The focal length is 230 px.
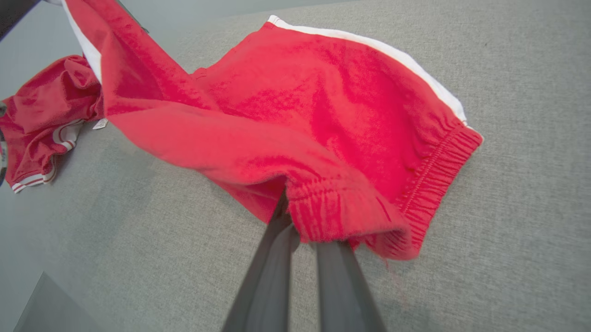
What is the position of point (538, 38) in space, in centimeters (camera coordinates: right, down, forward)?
(22.5, -11.8, 19.5)

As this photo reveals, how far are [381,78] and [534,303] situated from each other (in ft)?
0.599

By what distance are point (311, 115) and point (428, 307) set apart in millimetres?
167

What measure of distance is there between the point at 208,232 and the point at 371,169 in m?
0.153

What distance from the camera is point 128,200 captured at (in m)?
0.260

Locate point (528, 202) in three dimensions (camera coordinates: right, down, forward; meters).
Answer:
(0.153, 0.025, 0.142)

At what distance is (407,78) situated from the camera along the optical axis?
177 mm

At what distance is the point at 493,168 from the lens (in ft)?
0.511

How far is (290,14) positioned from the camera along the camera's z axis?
1.111ft

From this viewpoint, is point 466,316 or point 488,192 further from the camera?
point 488,192

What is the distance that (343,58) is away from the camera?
0.739 feet

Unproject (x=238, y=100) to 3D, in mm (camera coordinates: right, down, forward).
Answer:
(-62, -70, 246)

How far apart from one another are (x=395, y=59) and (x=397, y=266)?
164 millimetres

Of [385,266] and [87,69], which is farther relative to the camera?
[87,69]

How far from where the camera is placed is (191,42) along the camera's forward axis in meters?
0.387

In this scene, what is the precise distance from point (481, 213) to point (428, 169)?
46 millimetres

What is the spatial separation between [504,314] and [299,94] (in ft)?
0.723

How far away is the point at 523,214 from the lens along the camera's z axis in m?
0.140

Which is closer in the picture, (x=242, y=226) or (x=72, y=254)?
(x=242, y=226)

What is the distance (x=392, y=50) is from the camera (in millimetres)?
201

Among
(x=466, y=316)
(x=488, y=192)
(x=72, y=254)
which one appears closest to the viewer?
(x=466, y=316)

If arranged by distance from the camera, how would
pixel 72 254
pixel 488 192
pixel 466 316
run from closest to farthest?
1. pixel 466 316
2. pixel 488 192
3. pixel 72 254

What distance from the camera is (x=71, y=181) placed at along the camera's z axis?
1.051 feet
